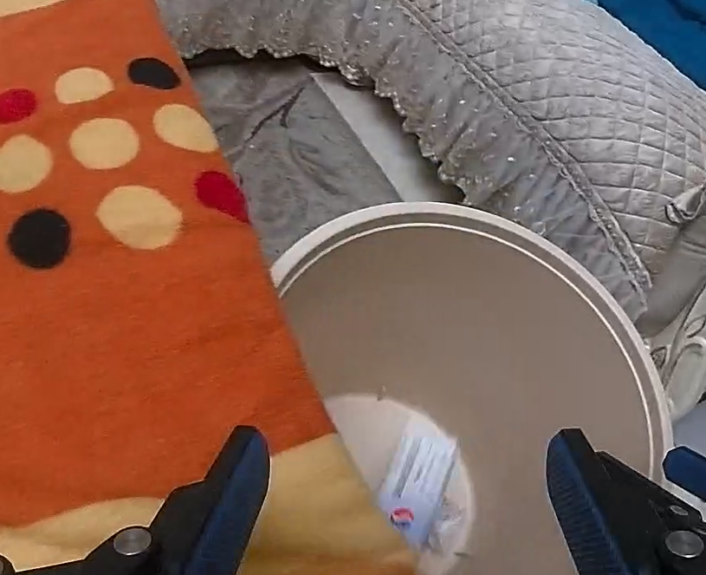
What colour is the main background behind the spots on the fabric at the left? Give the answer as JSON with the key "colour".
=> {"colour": "orange"}
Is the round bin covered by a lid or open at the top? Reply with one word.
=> Open
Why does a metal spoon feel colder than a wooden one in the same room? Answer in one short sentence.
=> Metal conducts heat away from your hand faster than wood does.
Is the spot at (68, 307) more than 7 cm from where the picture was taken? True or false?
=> true
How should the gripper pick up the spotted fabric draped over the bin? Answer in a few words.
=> Pinch a fold and lift gently
